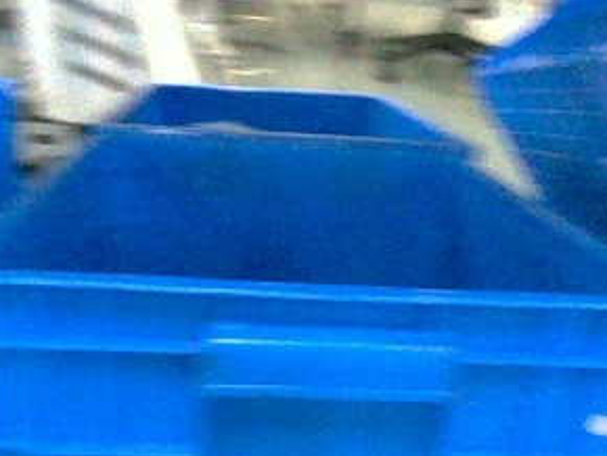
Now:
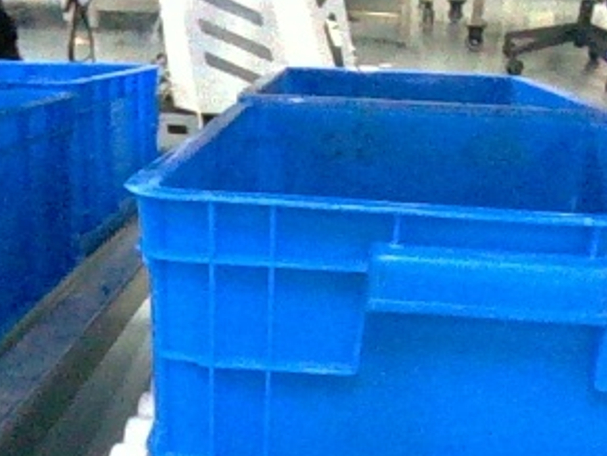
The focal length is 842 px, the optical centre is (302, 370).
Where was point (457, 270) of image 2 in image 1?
[295, 354]
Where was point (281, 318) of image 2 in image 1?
[116, 402]
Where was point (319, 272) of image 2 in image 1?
[153, 355]
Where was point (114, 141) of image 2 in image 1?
out of view
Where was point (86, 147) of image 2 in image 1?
out of view
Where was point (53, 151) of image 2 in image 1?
out of view
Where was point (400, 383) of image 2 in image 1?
out of view
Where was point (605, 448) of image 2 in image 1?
out of view
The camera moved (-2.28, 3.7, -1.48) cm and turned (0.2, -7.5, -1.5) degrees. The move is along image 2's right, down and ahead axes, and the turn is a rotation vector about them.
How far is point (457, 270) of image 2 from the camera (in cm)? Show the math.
Same point in image 1: (295, 354)
Lens distortion: small
With the camera's turn undone = (295, 354) rotated by (-0.2, 7.5, 1.5) degrees = (406, 358)
Parallax in y = 358 − 270 = 88 px
Pixels from centre = 358 − 370 = -12 px
Depth = (focal length × move down − pixels from centre × move ahead) / parallax = (842 × 3.7 − (-12) × (-1.48)) / 88 = (3115.4 − 17.76) / 88 = 3097.64 / 88 = 35.2 cm
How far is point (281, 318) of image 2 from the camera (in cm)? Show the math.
Same point in image 1: (116, 402)
Lens distortion: small
With the camera's turn undone = (116, 402) rotated by (-0.2, 7.5, 1.5) degrees = (228, 401)
Parallax in y = 401 − 318 = 83 px
Pixels from centre = 401 − 370 = 31 px
Depth = (focal length × move down − pixels from centre × move ahead) / parallax = (842 × 3.7 − 31 × (-1.48)) / 83 = (3115.4 − (-45.88)) / 83 = 3161.28 / 83 = 38.1 cm
